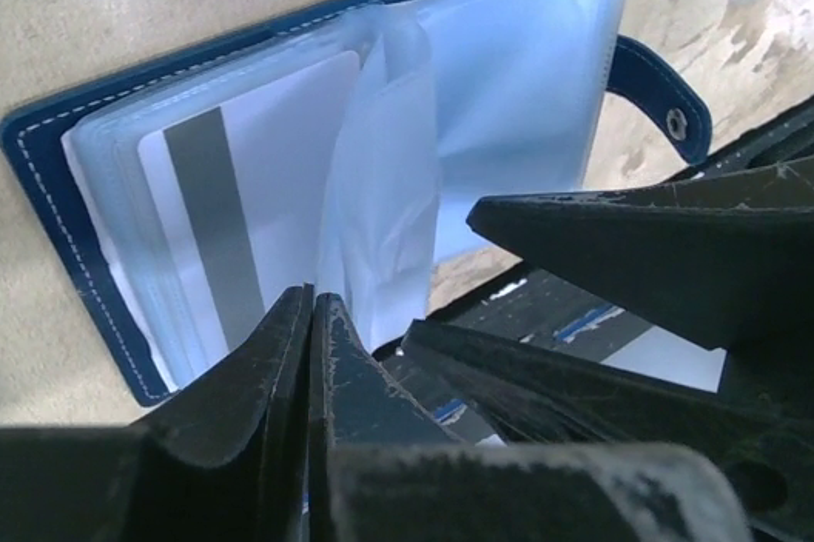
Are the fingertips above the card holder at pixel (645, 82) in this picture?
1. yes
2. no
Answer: 2
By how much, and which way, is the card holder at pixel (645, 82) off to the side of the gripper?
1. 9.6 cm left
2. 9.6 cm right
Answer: 2
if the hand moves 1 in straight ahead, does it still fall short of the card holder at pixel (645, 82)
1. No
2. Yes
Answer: 2
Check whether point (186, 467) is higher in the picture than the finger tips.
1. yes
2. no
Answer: 2
